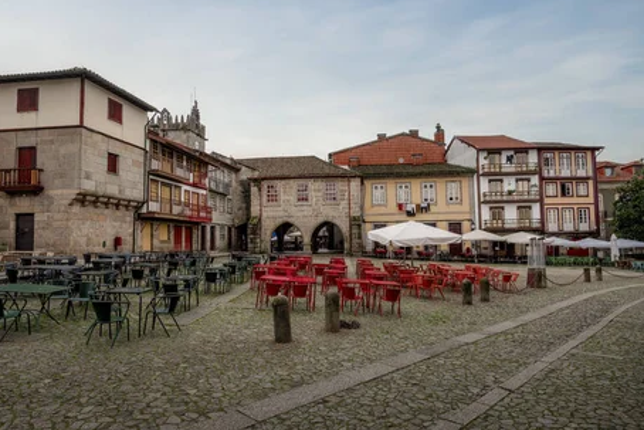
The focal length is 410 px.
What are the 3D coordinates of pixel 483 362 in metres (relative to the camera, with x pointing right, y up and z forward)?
(2.22, -2.04, 5.72)

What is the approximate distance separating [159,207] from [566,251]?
102 ft

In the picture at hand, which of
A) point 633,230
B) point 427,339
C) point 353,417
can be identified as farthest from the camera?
point 633,230

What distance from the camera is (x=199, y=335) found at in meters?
6.97

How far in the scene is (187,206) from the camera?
28.0 metres

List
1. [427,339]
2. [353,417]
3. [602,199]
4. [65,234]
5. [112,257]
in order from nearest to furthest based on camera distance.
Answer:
[353,417] < [427,339] < [112,257] < [65,234] < [602,199]

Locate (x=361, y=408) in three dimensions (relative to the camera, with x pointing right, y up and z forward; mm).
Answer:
(388, -1918, 4120)

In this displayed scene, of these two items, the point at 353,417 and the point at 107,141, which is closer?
the point at 353,417

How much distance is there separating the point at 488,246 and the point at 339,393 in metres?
31.7

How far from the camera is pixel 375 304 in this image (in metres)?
9.89

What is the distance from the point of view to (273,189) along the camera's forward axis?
34208mm

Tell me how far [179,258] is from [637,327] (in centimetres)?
1484

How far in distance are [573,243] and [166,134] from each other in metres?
38.4

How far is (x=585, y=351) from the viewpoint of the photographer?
637cm

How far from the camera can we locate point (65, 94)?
19.8 metres

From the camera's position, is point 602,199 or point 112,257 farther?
point 602,199

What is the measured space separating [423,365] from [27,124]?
2232 cm

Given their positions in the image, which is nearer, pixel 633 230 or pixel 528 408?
pixel 528 408

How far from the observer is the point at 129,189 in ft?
74.8

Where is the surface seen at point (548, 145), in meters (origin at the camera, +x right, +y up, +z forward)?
(18.99, 5.84, 34.86)

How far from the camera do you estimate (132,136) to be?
2324 cm

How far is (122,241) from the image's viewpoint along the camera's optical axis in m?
22.1

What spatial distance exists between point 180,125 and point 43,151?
26084 millimetres
